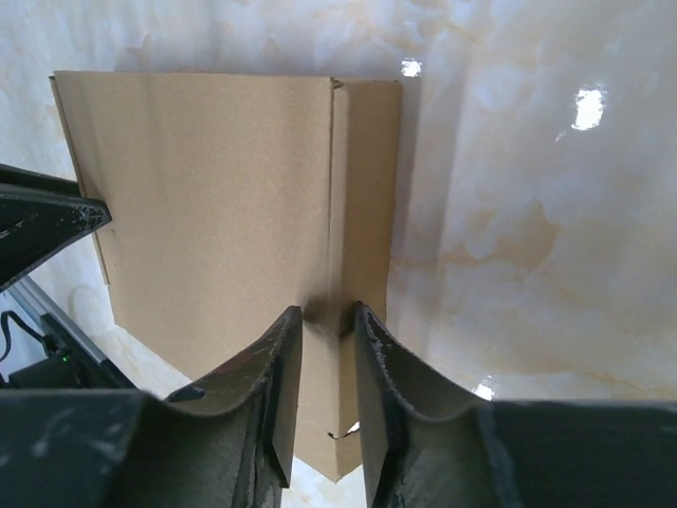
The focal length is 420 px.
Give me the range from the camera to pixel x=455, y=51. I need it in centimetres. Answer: About 11.9 cm.
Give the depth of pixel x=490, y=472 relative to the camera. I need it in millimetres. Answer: Estimated at 35 mm.
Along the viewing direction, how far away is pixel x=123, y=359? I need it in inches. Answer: The camera is 15.9 in from pixel x=123, y=359.
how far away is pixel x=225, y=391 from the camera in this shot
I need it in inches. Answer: It's 3.0 in away.
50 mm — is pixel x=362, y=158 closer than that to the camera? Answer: No
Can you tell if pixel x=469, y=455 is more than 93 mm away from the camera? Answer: No
